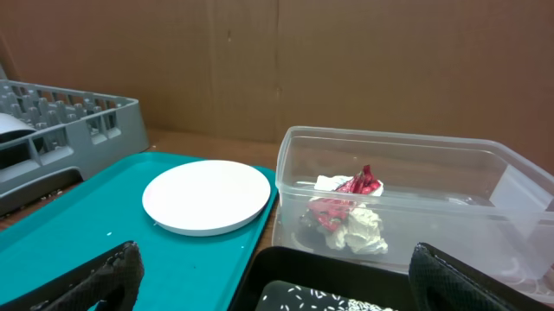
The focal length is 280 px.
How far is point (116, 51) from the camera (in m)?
0.65
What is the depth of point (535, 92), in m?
0.48
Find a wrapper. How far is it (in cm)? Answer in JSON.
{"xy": [347, 194], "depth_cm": 27.9}
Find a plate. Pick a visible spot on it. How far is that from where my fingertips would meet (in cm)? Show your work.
Where the fingertips would meet: at (273, 257), depth ~ 9.5 cm
Plate: at (208, 196), depth ~ 43.3 cm
Ahead = object depth - fingertip depth = 43.3 - 9.5 = 33.8 cm
Right of the fingertips ~ -10.2 cm
Down from the fingertips ~ 3.1 cm
Straight-line distance = sqrt(ahead**2 + right**2 + down**2) = sqrt(33.8**2 + (-10.2)**2 + 3.1**2) = 35.4 cm
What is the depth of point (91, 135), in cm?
49.1
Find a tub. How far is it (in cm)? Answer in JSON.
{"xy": [485, 187], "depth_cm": 41.4}
